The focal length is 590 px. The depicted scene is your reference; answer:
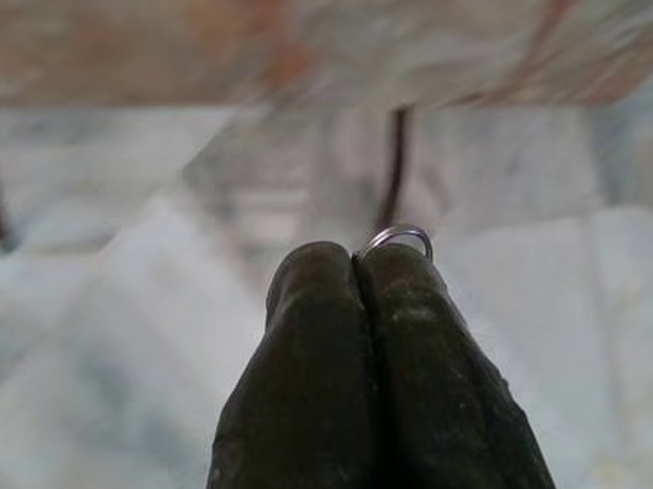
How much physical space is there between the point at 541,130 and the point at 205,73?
0.581 m

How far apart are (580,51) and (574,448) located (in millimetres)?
520

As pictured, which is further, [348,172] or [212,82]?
[348,172]

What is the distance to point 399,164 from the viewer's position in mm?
695

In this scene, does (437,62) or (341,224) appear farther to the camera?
(341,224)

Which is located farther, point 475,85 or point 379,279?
point 475,85

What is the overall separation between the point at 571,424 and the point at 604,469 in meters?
0.072

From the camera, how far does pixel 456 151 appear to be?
85.3cm

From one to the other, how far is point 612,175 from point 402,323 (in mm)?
927

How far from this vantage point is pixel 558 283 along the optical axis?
82.7 cm

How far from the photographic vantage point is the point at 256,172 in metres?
0.803

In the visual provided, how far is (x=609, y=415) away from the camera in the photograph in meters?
0.803

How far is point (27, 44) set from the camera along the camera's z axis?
1.414 feet

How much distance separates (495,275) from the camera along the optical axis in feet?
2.669

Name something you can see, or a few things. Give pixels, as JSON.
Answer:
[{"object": "thin metal key ring", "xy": [396, 232]}]

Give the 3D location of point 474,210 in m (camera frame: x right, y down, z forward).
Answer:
(0.206, -0.048, 0.834)

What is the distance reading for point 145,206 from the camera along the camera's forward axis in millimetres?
763

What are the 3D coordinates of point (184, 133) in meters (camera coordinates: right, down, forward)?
(-0.198, -0.155, 0.807)
